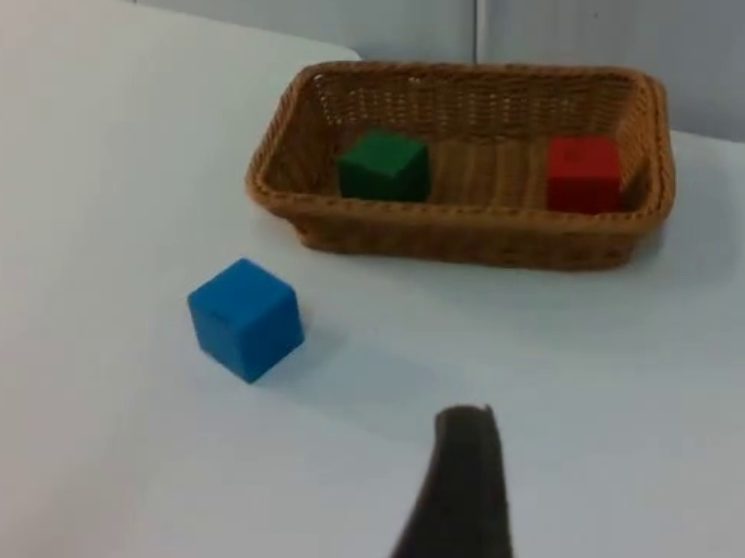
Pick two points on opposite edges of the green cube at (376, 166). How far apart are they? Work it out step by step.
True span ~ 6.6 cm
Edge pixels: (339, 166), (428, 166)
Span in pixels = 428 - 339 = 89 px
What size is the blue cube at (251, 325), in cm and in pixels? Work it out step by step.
True span ~ 6.9 cm
Edge pixels: (213, 277), (280, 360)
Span in pixels = sqrt((280 - 213)**2 + (360 - 277)**2) = 107 px
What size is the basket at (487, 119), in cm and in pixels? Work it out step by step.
True span ~ 29.3 cm
Edge pixels: (254, 157), (673, 172)
Span in pixels = sqrt((673 - 254)**2 + (172 - 157)**2) = 419 px
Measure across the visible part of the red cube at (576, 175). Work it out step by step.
True span ~ 4.8 cm
Edge pixels: (548, 175), (619, 175)
Span in pixels = 619 - 548 = 71 px
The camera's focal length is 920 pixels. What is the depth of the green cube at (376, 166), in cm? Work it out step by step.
Distance from the camera = focal length * true span / span in pixels = 920 * 6.6 / 89 = 68.2 cm
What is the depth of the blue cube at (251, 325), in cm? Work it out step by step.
Distance from the camera = focal length * true span / span in pixels = 920 * 6.9 / 107 = 59.3 cm
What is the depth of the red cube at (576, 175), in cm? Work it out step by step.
Distance from the camera = focal length * true span / span in pixels = 920 * 4.8 / 71 = 62.2 cm
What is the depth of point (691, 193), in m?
0.714
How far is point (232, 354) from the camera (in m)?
0.581
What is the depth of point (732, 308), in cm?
61.7
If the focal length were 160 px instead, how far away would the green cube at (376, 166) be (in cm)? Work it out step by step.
Distance from the camera = focal length * true span / span in pixels = 160 * 6.6 / 89 = 11.9 cm
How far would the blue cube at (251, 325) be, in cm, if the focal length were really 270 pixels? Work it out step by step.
Distance from the camera = focal length * true span / span in pixels = 270 * 6.9 / 107 = 17.4 cm
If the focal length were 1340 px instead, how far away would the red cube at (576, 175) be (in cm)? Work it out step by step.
Distance from the camera = focal length * true span / span in pixels = 1340 * 4.8 / 71 = 90.6 cm
